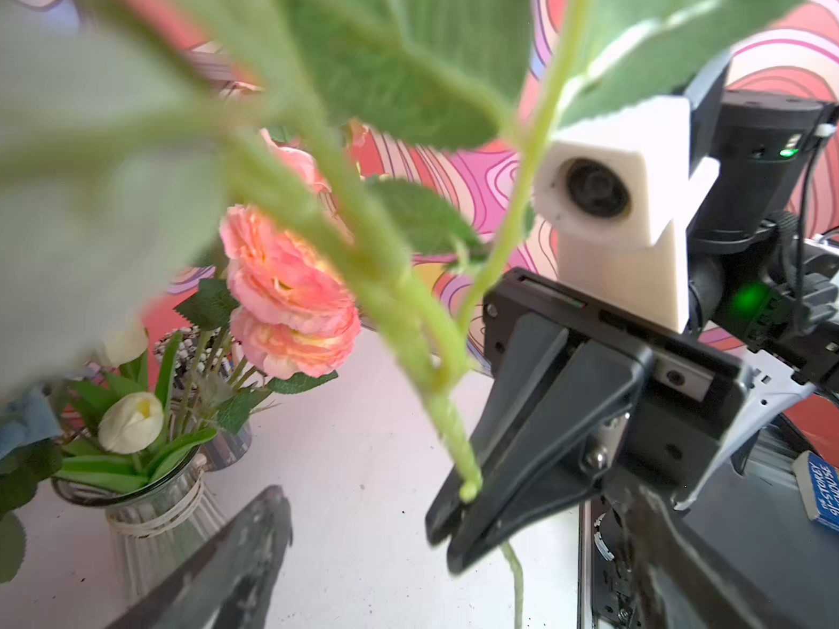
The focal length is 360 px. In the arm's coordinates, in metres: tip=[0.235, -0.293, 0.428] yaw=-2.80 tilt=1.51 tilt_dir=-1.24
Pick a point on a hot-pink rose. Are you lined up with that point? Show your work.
Hot-pink rose: pixel (283, 352)
Spot straight below the gripper: (451, 506)
Gap right in the image ≈ -0.090 m
Gap up in the image ≈ 0.114 m
Image right, in the arm's axes = (cos(yaw), sin(yaw)) = (cos(-2.80), sin(-2.80)) = (-0.942, -0.335)
Image up, in the arm's axes = (-sin(yaw), cos(yaw)) = (0.335, -0.942)
Move = gap right × image right + gap up × image up = -0.090 × (-0.942, -0.335) + 0.114 × (0.335, -0.942) = (0.123, -0.077) m
Goal = tip + move = (0.235, -0.293) + (0.123, -0.077) = (0.358, -0.370) m
Distance to move = √(0.123² + (-0.077)²) = 0.145 m
Lined up (within 0.02 m)? 0.145 ≥ 0.02, so no
